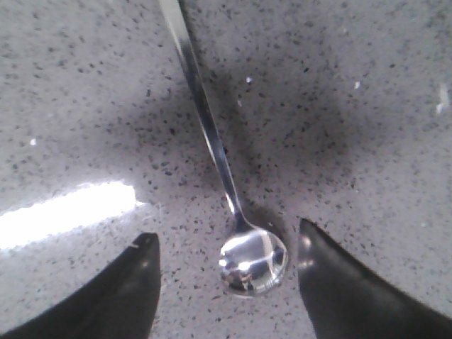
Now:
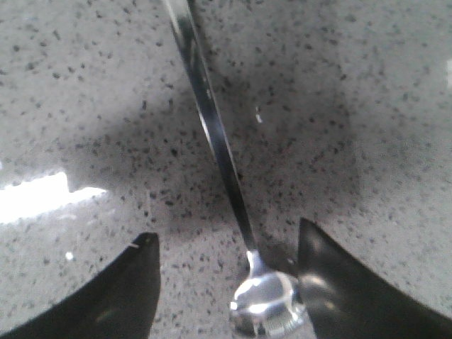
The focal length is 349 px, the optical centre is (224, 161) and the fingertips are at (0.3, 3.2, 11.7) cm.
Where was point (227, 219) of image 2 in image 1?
[216, 187]
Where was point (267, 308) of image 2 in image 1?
[253, 266]
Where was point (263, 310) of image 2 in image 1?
[249, 268]
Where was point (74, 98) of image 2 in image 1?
[93, 88]
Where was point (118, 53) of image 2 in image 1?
[129, 52]
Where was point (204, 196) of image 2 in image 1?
[197, 168]
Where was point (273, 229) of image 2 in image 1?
[255, 196]
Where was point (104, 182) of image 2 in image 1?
[116, 156]
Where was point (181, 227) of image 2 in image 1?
[178, 193]
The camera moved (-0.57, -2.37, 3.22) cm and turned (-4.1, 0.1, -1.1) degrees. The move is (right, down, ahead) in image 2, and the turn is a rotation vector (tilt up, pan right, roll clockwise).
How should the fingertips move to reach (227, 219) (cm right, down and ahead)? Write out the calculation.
Same point in image 1: (216, 187)
Lens distortion: small
Without the rotation = (216, 187) rotated by (4.1, -0.1, 1.1) degrees = (215, 162)
Shift in y = 162 - 219 = -57 px
Pixels from centre = 162 - 161 = 1 px
Depth = (focal length · move down - pixels from centre · move ahead) / shift = (349 · (-2.37) - 1 · 3.22) / (-57) = (-827.13 - 3.22) / (-57) = -830.35 / (-57) = 14.6 cm
Right of the camera = (x - centre x) · depth / focal length = (227 - 224) · 14.6 / 349 = 0.1 cm
Down from the camera = (y - centre y) · depth / focal length = (219 - 161) · 14.6 / 349 = 2.4 cm
From the fingertips = (right, down, depth) - fingertips = (0.1, 2.4, 14.6) - (0.3, 3.2, 11.7) = (-0.2, -0.8, 2.9) cm
Is that point where the fingertips would close? no
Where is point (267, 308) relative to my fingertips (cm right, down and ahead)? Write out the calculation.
Same point in image 1: (253, 266)
Lens distortion: small
Without the rotation = (253, 266) rotated by (4.1, -0.1, 1.1) degrees = (250, 240)
Shift in y = 240 - 308 = -68 px
Pixels from centre = 240 - 161 = 79 px
Depth = (focal length · move down - pixels from centre · move ahead) / shift = (349 · (-2.37) - 79 · 3.22) / (-68) = (-827.13 - 254.38) / (-68) = -1081.51 / (-68) = 15.9 cm
Right of the camera = (x - centre x) · depth / focal length = (267 - 224) · 15.9 / 349 = 2.0 cm
Down from the camera = (y - centre y) · depth / focal length = (308 - 161) · 15.9 / 349 = 6.7 cm
From the fingertips = (right, down, depth) - fingertips = (2.0, 6.7, 15.9) - (0.3, 3.2, 11.7) = (1.7, 3.5, 4.2) cm
Is that point where the fingertips would close? no
